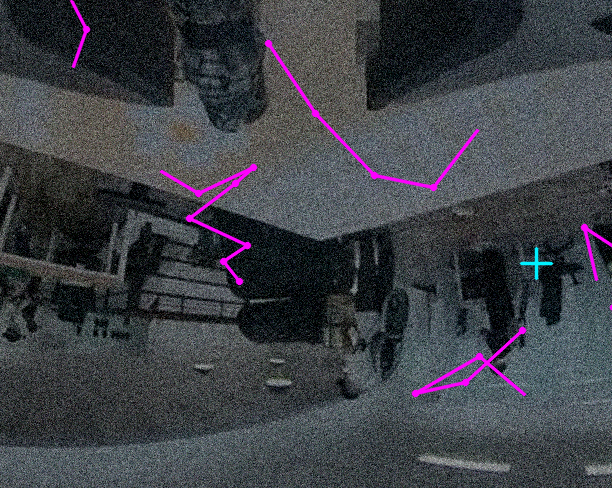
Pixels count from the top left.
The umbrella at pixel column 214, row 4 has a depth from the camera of 6.0 inches.
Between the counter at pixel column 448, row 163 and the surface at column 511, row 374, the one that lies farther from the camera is the surface at column 511, row 374.
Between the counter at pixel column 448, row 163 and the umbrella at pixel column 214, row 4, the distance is 16.9 inches.
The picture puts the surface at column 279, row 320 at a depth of 37.8 inches.
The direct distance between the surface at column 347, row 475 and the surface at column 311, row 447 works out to 47.4 inches.
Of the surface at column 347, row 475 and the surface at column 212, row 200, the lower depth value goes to the surface at column 212, row 200.
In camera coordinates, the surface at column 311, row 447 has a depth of 144.1 inches.
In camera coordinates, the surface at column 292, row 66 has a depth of 10.9 inches.
